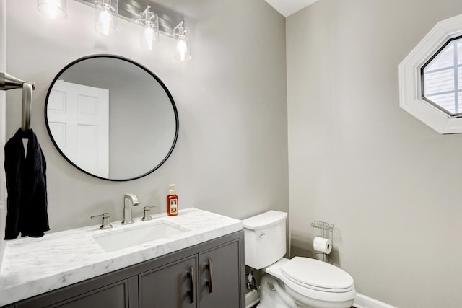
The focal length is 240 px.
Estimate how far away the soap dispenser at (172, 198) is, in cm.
147.1
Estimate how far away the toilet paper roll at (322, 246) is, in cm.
205.3
